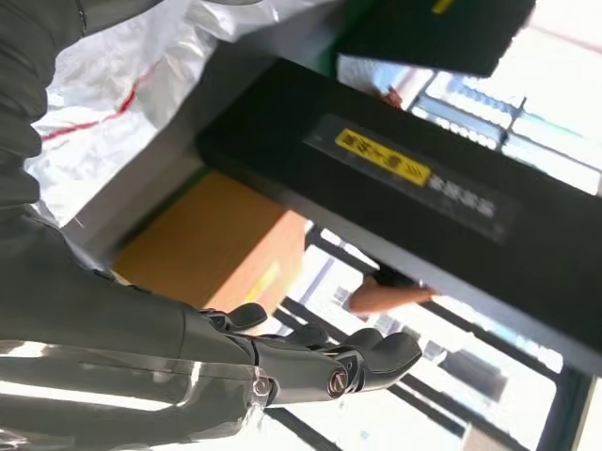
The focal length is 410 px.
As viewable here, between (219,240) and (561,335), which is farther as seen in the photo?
(219,240)

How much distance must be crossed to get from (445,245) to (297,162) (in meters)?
0.16

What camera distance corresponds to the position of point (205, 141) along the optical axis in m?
0.42

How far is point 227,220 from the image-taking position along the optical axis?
451 millimetres

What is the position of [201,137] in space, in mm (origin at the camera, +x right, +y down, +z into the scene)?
(-103, -92, 426)

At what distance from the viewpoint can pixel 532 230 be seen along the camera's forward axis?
36.4 cm

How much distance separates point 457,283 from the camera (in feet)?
1.15

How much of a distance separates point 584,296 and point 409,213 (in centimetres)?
16.1

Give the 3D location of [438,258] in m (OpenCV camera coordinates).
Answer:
(0.123, 0.030, 0.356)

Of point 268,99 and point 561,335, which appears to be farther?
point 268,99

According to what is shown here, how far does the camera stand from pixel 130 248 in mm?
431

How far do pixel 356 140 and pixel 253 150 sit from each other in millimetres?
106

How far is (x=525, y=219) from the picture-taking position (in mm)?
370

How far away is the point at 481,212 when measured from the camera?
14.74 inches

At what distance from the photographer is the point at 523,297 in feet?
1.10

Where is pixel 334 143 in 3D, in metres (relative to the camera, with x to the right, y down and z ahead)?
(0.035, -0.085, 0.417)

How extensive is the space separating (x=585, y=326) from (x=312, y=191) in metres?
0.26

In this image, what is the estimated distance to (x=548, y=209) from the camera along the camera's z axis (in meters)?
0.37

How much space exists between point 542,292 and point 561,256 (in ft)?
0.13

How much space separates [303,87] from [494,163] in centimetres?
21.9
